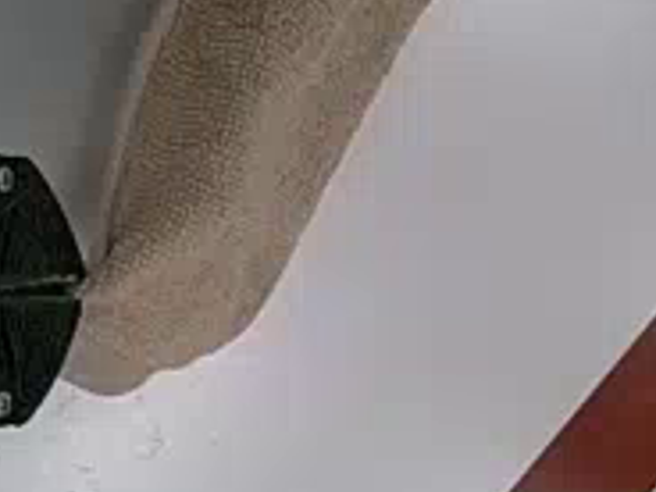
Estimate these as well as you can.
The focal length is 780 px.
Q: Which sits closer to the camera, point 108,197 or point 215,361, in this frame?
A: point 108,197
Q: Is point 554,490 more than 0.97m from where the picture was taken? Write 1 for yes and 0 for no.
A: 1
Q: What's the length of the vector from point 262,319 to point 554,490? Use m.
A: 2.185m
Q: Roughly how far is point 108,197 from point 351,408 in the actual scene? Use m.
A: 0.171m
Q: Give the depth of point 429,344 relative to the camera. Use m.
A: 0.381m
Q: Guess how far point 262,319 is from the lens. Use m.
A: 0.318m
